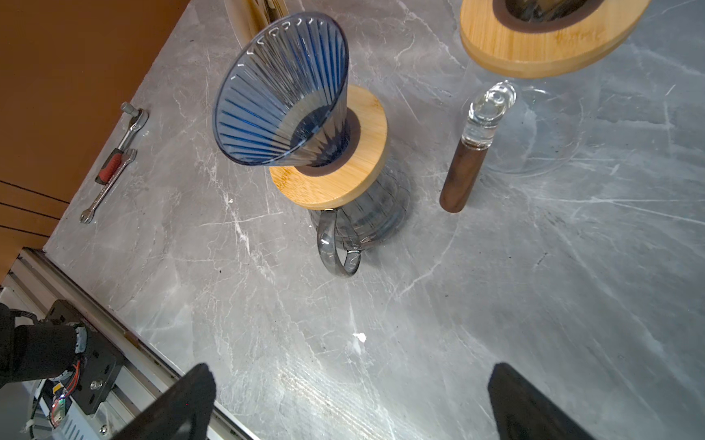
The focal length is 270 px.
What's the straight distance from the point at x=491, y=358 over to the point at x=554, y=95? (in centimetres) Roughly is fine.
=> 24 centimetres
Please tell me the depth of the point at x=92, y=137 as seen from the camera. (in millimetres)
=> 575 millimetres
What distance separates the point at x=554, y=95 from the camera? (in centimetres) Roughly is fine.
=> 27 centimetres
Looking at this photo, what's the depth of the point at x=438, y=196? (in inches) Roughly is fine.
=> 11 inches
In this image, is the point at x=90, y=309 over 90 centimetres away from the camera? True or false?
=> False
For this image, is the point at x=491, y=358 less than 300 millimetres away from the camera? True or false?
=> True
